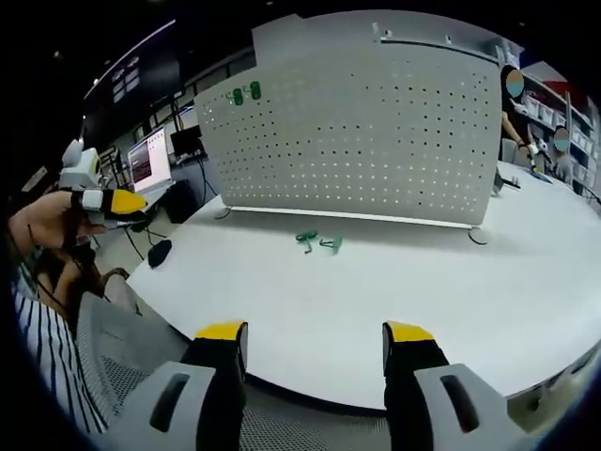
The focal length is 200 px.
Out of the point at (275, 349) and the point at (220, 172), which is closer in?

the point at (275, 349)

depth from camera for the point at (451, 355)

168 millimetres

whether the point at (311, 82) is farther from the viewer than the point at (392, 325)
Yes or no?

yes

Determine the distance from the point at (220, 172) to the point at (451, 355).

653 millimetres

